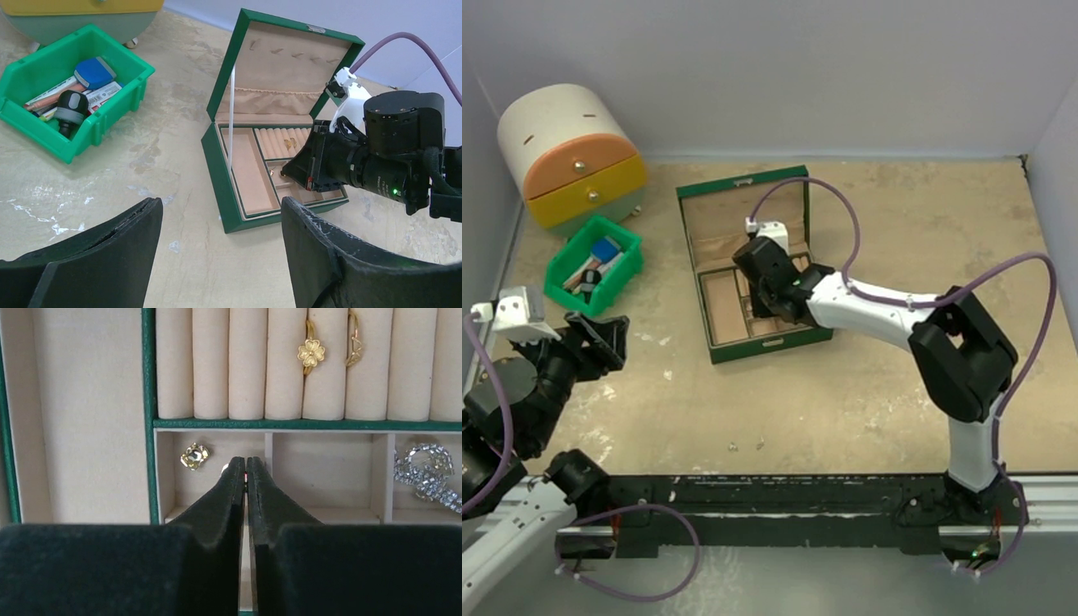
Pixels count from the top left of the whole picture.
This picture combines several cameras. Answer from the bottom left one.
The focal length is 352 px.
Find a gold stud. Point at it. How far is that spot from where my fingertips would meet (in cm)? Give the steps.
Where the fingertips would meet: pixel (245, 464), depth ≈ 15.0 cm
Gold stud: pixel (195, 456), depth ≈ 15.7 cm
Ahead = object depth - fingertip depth = 15.7 - 15.0 = 0.7 cm
Right of the fingertips ≈ -2.2 cm
Down from the fingertips ≈ -0.2 cm
Straight-line distance = √(ahead² + right² + down²) = √(0.7² + (-2.2)² + (-0.2)²) = 2.3 cm
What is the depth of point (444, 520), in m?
0.15
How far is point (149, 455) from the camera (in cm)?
14.5
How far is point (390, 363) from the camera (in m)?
0.14
